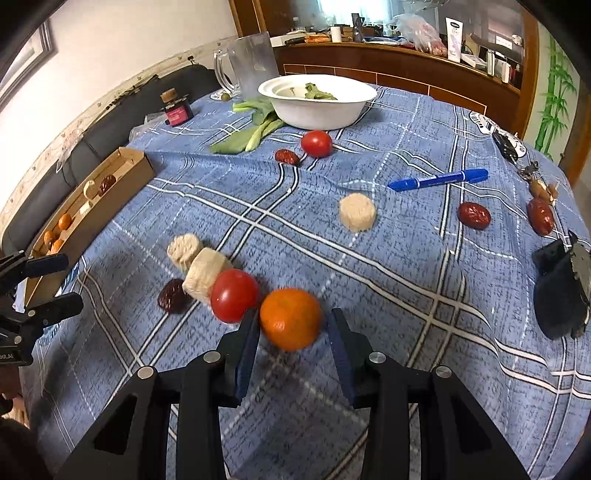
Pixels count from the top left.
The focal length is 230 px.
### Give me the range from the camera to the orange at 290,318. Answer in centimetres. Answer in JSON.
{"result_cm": 10.5}

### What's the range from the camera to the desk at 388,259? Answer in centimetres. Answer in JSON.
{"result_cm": 14.3}

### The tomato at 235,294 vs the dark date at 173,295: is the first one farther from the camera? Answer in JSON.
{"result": false}

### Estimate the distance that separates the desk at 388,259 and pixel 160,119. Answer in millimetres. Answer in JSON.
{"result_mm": 1026}

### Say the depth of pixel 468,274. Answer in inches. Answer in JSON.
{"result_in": 4.8}

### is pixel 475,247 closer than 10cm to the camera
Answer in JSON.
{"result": false}

